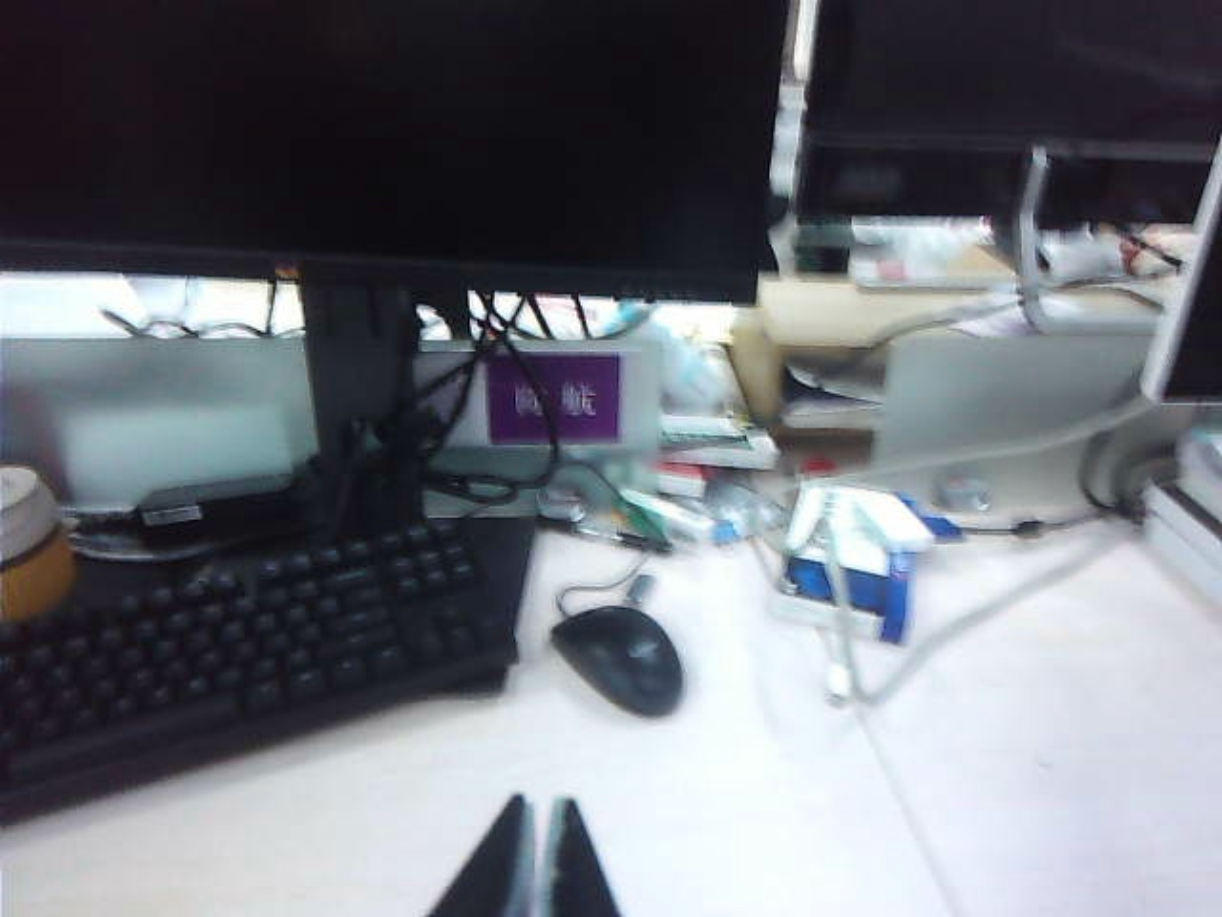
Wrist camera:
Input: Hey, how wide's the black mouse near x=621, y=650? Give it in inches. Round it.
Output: Somewhere near 2 in.
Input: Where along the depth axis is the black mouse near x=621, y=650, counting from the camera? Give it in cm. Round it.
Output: 57 cm from the camera.
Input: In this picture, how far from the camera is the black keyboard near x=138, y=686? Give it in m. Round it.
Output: I'd say 0.51 m.
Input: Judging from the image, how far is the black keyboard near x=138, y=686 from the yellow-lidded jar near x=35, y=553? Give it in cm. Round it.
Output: About 12 cm.
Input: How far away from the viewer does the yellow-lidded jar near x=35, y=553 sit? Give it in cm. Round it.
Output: Its depth is about 55 cm.
